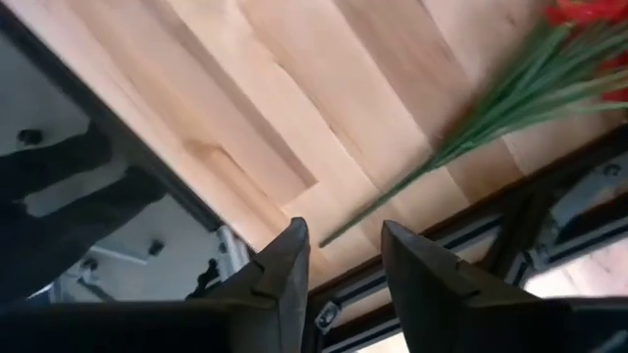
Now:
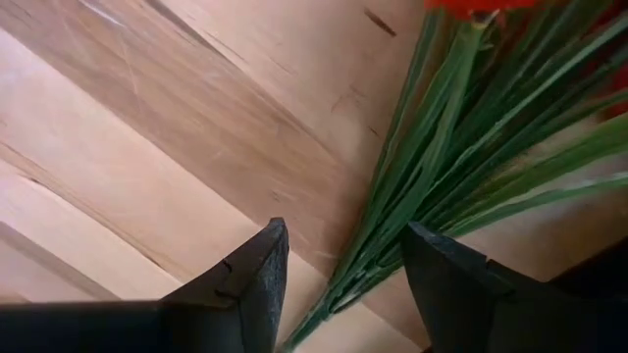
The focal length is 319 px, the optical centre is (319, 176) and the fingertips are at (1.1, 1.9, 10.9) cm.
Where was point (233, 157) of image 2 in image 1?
[412, 71]
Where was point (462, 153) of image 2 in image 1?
[537, 85]
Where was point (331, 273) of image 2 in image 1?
[436, 146]
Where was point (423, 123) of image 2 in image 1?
[522, 66]
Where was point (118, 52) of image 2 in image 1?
out of view
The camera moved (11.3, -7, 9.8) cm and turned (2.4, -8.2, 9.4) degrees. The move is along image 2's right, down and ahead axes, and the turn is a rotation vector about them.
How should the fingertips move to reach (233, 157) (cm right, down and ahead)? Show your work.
Match in image 1: (412, 71)
Lens distortion: small
Corrected for the turn = (412, 71) rotated by (-2.4, 8.2, -9.4) degrees = (444, 63)
Shift in x = 444 − 233 = 211 px
Pixels from centre = 444 − 319 = 125 px
Depth = (focal length × move right − pixels from centre × move ahead) ÷ shift = (319 × 11.3 − 125 × 9.8) ÷ 211 = (3604.7 − 1225) ÷ 211 = 2379.7 ÷ 211 = 11.3 cm
Right of the camera = (x − centre x) × depth ÷ focal length = (233 − 319) × 11.3 ÷ 319 = -3.0 cm
Down from the camera = (y − centre y) × depth ÷ focal length = (157 − 176) × 11.3 ÷ 319 = -0.7 cm
From the fingertips = (right, down, depth) − fingertips = (-3.0, -0.7, 11.3) − (1.1, 1.9, 10.9) = (-4.1, -2.6, 0.4) cm
If I closed now, would that point be between the fingertips? no
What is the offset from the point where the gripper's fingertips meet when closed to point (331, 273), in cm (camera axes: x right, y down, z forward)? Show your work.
Match in image 1: (436, 146)
Lens distortion: small
Corrected for the turn = (436, 146) rotated by (-2.4, 8.2, -9.4) degrees = (484, 134)
Shift in x = 484 − 331 = 153 px
Pixels from centre = 484 − 319 = 165 px
Depth = (focal length × move right − pixels from centre × move ahead) ÷ shift = (319 × 11.3 − 165 × 9.8) ÷ 153 = (3604.7 − 1617) ÷ 153 = 1987.7 ÷ 153 = 13.0 cm
Right of the camera = (x − centre x) × depth ÷ focal length = (331 − 319) × 13.0 ÷ 319 = 0.5 cm
Down from the camera = (y − centre y) × depth ÷ focal length = (273 − 176) × 13.0 ÷ 319 = 4.0 cm
From the fingertips = (right, down, depth) − fingertips = (0.5, 4.0, 13.0) − (1.1, 1.9, 10.9) = (-0.6, 2.1, 2.1) cm
If I closed now, would that point be between the fingertips? no
